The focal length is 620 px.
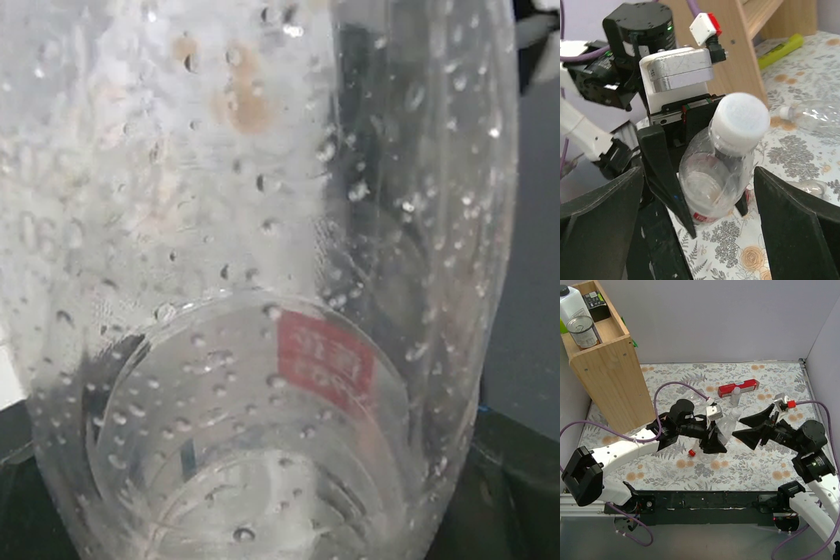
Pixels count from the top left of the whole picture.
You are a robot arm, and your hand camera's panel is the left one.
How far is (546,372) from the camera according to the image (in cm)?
44.5

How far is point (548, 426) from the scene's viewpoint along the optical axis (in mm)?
428

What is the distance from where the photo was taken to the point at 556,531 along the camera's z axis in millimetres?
53

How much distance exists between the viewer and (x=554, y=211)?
1.667 feet

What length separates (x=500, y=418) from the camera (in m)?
0.096

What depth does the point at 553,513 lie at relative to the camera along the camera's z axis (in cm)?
5.4
